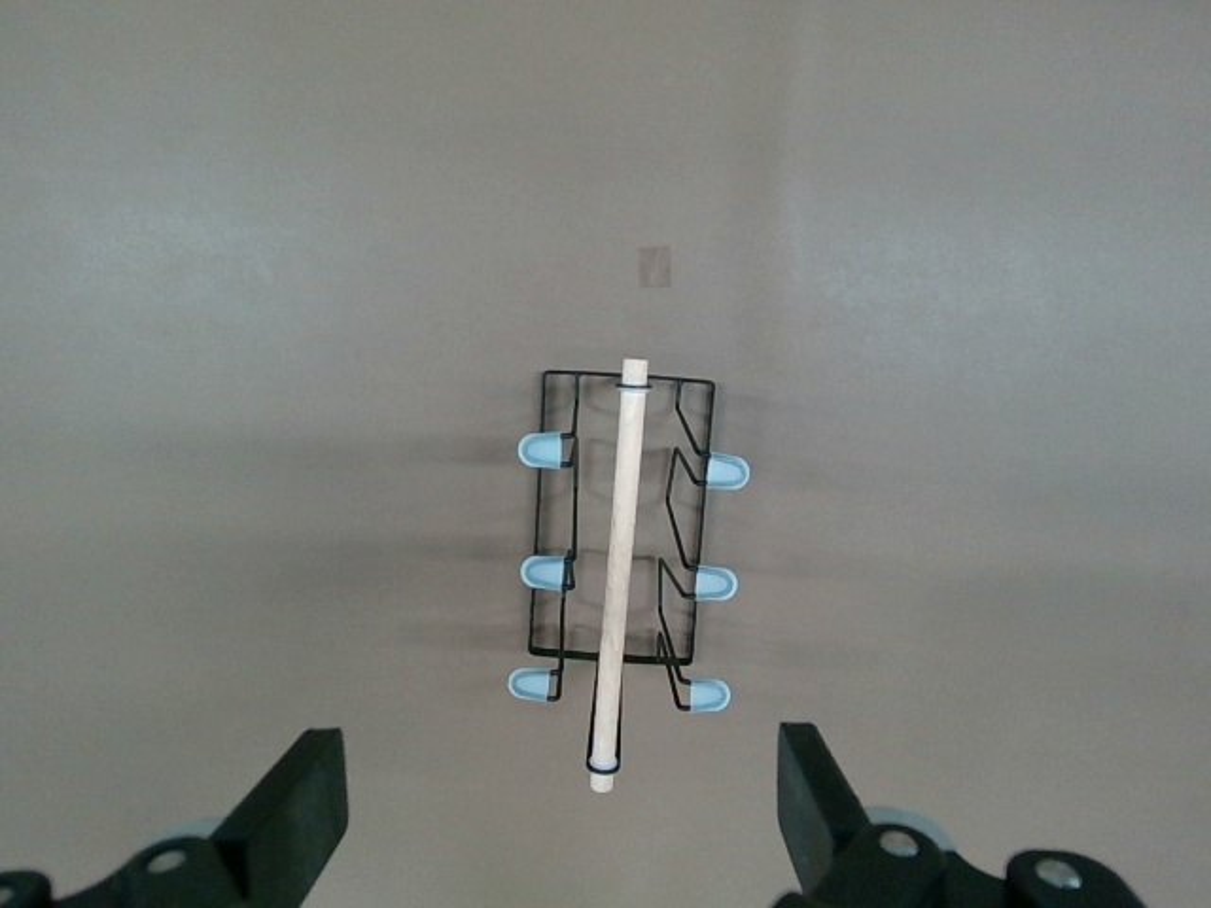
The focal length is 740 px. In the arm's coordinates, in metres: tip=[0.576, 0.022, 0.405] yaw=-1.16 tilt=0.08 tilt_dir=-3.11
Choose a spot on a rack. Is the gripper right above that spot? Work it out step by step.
Rack: pixel (621, 568)
Where the gripper would land: (613, 458)
Gap right in the image ~ 0.008 m
Gap up in the image ~ -0.036 m
Image right, in the arm's axes = (cos(yaw), sin(yaw)) = (cos(-1.16), sin(-1.16)) = (0.399, -0.917)
Image up, in the arm's axes = (-sin(yaw), cos(yaw)) = (0.917, 0.399)
Move = gap right * image right + gap up * image up = 0.008 * (0.399, -0.917) + (-0.036) * (0.917, 0.399) = (-0.030, -0.022) m
Goal = tip + move = (0.576, 0.022) + (-0.030, -0.022) = (0.546, 0.000) m
Distance to move = sqrt((-0.030)**2 + (-0.022)**2) = 0.037 m
Lined up (within 0.02 m)? 0.037 >= 0.02, so no
